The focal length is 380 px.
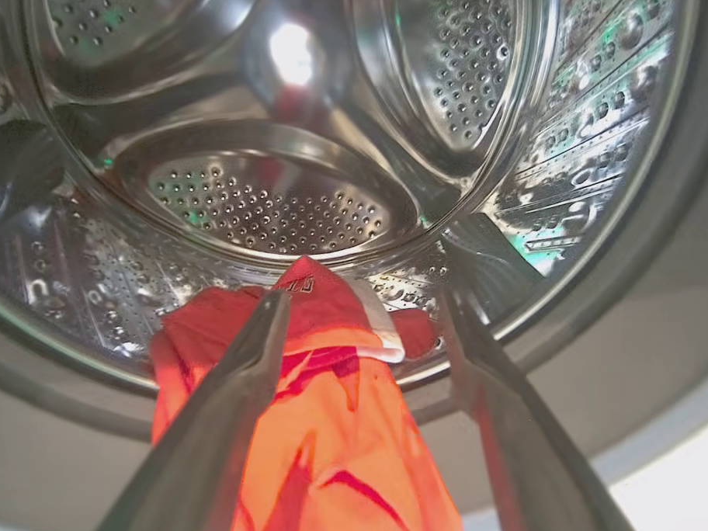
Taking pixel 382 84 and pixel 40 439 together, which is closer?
pixel 40 439

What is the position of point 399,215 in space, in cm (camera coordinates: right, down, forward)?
(5.6, -6.0, 46.2)

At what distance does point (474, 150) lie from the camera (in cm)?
42.7

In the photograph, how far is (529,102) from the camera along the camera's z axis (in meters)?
0.381

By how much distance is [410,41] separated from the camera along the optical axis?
1.189ft

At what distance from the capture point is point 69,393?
17.5cm

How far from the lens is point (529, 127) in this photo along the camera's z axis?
0.383 meters

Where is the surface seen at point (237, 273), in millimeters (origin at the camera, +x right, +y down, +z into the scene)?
(-137, 10, 457)

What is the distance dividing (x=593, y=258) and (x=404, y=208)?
0.988 ft

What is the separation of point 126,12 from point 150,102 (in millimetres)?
78

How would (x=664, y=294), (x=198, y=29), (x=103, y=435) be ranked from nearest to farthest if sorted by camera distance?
(x=664, y=294) → (x=103, y=435) → (x=198, y=29)

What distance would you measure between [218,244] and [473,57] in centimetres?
35.6

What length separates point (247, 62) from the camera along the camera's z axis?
0.364 metres

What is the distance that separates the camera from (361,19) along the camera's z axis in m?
0.346

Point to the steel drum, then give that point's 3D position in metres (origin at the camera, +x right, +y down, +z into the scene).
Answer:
(268,204), at (-0.100, -0.072, 0.456)

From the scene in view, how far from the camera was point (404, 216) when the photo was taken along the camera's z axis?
0.463 m

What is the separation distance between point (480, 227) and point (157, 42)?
14.15 inches

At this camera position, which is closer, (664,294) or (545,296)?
(664,294)
